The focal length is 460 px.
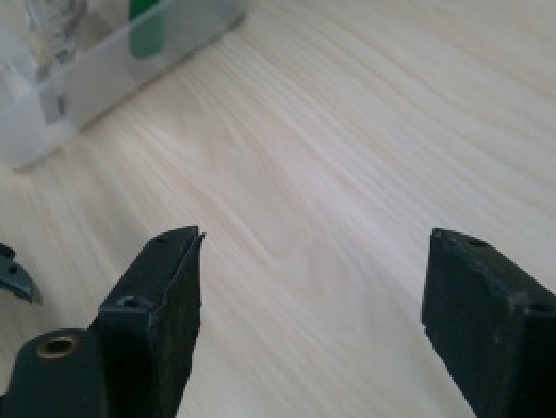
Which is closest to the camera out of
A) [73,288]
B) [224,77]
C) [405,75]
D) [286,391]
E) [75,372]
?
[75,372]

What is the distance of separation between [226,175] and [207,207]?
0.024 metres

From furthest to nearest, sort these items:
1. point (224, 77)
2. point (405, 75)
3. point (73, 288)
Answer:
point (224, 77), point (405, 75), point (73, 288)

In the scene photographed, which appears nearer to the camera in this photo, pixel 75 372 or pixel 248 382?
pixel 75 372

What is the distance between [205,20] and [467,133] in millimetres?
192

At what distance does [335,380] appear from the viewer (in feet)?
0.687

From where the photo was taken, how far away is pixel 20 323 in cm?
26.3

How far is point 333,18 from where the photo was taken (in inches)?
13.10

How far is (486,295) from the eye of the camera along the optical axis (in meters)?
0.078

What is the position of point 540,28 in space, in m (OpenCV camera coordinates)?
(0.158, -0.109, 0.286)

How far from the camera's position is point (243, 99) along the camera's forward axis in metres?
0.313

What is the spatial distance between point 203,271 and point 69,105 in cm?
15.1

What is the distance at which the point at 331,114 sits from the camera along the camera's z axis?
0.947ft

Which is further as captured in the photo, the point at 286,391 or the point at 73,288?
the point at 73,288

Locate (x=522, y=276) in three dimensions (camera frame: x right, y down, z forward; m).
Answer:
(0.041, 0.011, 0.079)

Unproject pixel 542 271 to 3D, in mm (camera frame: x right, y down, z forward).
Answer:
(121, 29, 214)

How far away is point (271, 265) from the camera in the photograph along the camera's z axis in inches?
9.68

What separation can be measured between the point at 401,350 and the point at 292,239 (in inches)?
3.13

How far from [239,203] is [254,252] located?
1.34 inches

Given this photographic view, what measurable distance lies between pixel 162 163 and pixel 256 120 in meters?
0.067

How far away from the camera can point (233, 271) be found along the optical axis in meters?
0.249

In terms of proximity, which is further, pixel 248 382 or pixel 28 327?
pixel 28 327

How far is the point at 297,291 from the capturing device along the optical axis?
0.235 meters
